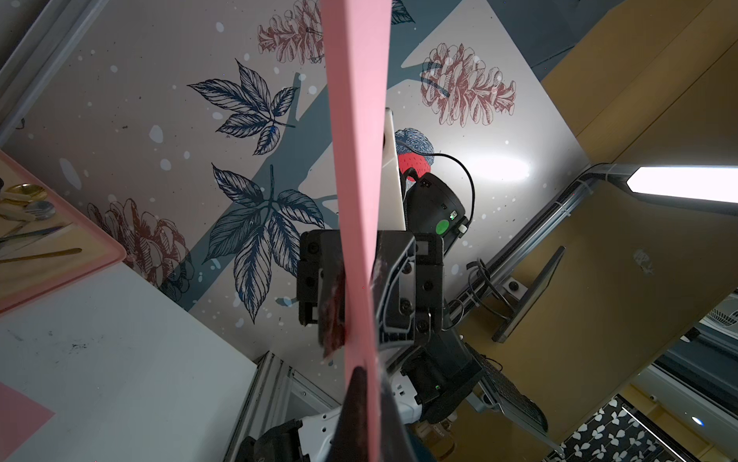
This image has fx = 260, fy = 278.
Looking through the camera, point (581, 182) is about sixty-six centimetres away.
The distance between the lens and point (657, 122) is seventy-six centimetres.
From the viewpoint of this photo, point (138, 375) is forty-three centimetres away.
